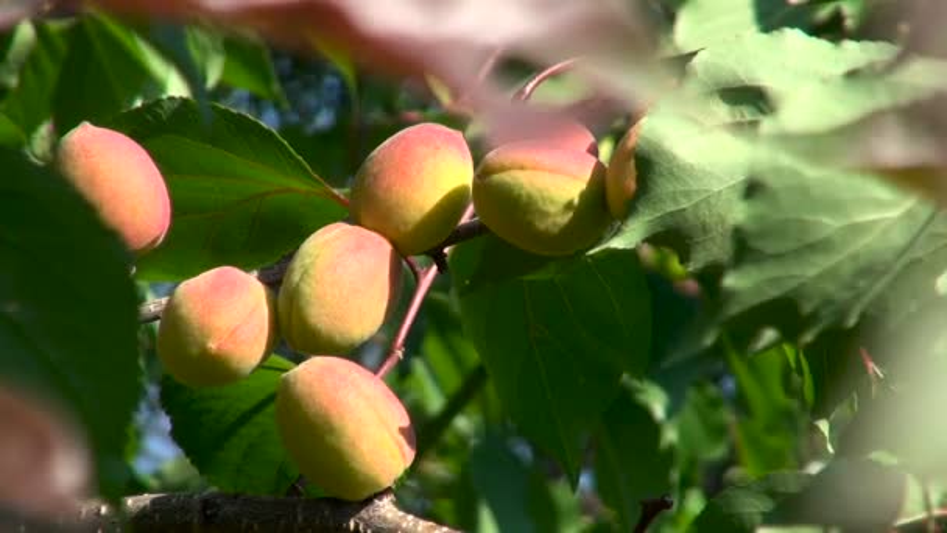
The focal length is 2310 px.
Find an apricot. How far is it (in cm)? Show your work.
Location: (343, 427)
Endpoints: (292, 370), (391, 482)
Size in pixels = sqrt((391 - 292)^2 + (482 - 370)^2) = 149 px
Actual size ≈ 4.1 cm
Depth = focal length * actual size / size in pixels = 2310 * 4.1 / 149 = 63.6 cm
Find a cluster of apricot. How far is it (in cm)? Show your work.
Location: (352, 273)
Endpoints: (161, 334), (633, 189)
Size in pixels = sqrt((633 - 161)^2 + (334 - 189)^2) = 494 px
Actual size ≈ 13.7 cm
Depth = focal length * actual size / size in pixels = 2310 * 13.7 / 494 = 64.1 cm
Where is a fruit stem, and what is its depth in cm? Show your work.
Location: (416, 304)
Endpoints: (380, 377), (471, 203)
Size in pixels = sqrt((471 - 380)^2 + (377 - 203)^2) = 196 px
Actual size ≈ 6.0 cm
Depth = focal length * actual size / size in pixels = 2310 * 6.0 / 196 = 70.7 cm
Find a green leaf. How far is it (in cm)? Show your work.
Location: (553, 335)
Endpoints: (491, 236), (597, 420)
Size in pixels = sqrt((597 - 491)^2 + (420 - 236)^2) = 212 px
Actual size ≈ 6.8 cm
Depth = focal length * actual size / size in pixels = 2310 * 6.8 / 212 = 74.1 cm
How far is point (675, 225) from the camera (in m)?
0.622
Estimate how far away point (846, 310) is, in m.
0.564
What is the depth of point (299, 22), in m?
0.328
